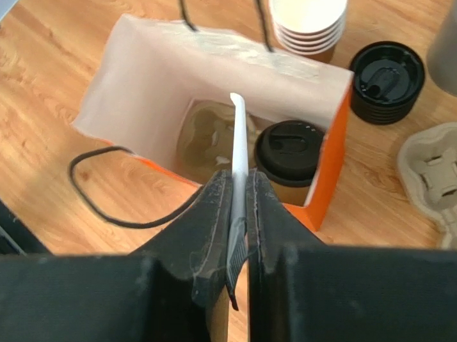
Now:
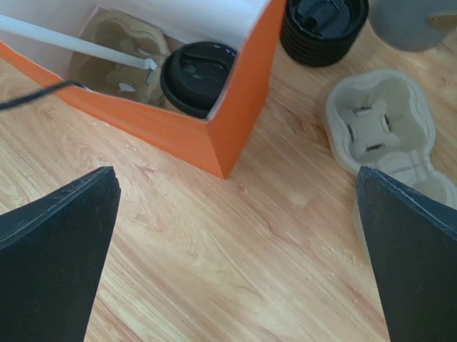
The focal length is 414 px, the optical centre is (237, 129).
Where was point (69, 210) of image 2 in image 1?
on the gripper
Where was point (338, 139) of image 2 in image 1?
[412, 191]
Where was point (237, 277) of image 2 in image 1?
hidden
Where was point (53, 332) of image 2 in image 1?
on the gripper
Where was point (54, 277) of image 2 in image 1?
on the gripper
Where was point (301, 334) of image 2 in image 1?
out of view
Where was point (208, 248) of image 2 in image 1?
hidden
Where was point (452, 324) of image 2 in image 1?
on the gripper
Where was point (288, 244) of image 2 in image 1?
hidden
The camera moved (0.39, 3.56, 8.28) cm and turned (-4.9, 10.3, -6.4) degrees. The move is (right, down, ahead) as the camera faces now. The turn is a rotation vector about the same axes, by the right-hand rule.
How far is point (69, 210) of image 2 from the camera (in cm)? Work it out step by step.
Match in image 1: it moves with the camera, so can't triangulate
Depth by eye ≈ 10.8 cm
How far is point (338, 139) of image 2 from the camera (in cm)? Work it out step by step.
Match in image 1: (412, 191)
Lens distortion: small
Corrected for the turn = (412, 191) rotated by (4.9, -10.3, 6.4) degrees = (323, 167)
Disparity in y = 167 - 139 = 28 px
Pixels from centre = 167 - 129 = 38 px
Depth = (focal length × move down - pixels from centre × move ahead) / disparity = (414 × 3.56 - 38 × 8.28) / 28 = (1473.84 - 314.64) / 28 = 1159.2 / 28 = 41.4 cm
